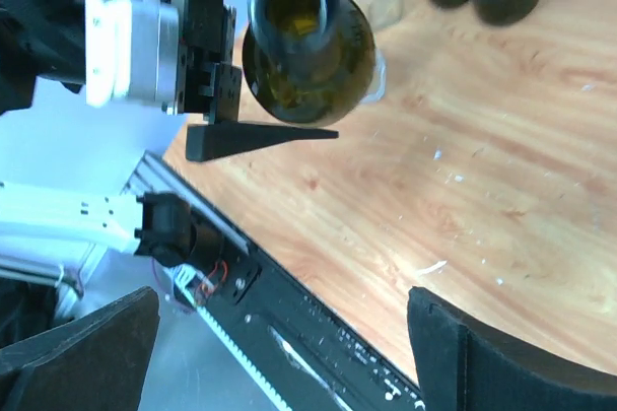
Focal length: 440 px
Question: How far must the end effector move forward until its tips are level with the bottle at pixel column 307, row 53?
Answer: 0.129 m

